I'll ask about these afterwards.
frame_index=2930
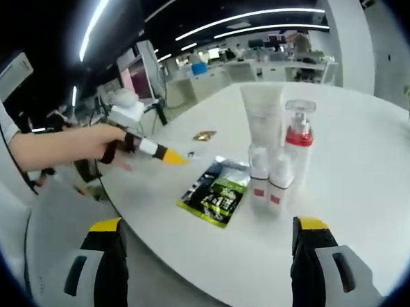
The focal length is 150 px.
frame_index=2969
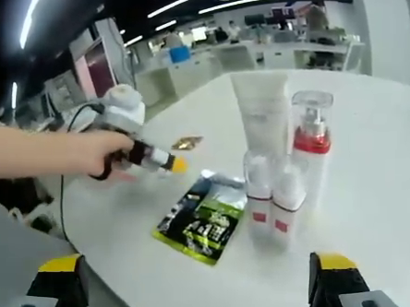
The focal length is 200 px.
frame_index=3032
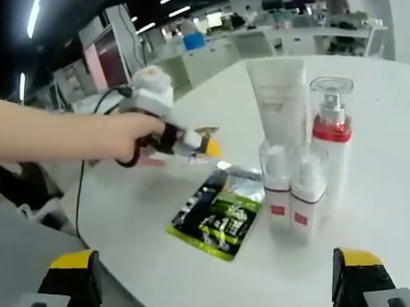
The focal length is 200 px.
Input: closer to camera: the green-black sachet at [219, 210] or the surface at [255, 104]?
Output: The green-black sachet at [219, 210] is closer.
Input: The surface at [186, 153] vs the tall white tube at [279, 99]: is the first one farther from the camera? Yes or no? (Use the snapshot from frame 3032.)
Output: yes
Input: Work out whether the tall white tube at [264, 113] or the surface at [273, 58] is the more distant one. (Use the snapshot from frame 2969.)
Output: That's the surface at [273, 58].
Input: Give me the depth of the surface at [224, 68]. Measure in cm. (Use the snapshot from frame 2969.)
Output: 205.5 cm or so.
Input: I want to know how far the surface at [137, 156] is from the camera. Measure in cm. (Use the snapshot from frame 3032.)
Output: Its depth is about 29.2 cm.
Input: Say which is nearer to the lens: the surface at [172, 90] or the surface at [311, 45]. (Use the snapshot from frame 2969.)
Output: The surface at [311, 45] is nearer.
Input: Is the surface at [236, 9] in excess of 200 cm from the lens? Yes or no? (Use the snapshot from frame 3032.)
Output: yes
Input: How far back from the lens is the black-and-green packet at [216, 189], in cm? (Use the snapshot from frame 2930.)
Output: Its depth is about 29.2 cm.
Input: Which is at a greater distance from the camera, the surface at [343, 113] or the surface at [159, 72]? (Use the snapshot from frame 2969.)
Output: Looks like the surface at [159, 72].
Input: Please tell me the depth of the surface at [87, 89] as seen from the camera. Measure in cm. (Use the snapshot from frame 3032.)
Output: 401.6 cm, roughly.
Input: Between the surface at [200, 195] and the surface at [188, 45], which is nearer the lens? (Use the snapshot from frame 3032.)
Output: Should be the surface at [200, 195].
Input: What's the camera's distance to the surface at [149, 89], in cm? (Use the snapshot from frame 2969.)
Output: 346.8 cm from the camera.
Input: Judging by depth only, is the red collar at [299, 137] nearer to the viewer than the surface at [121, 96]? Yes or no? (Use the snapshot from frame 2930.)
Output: yes
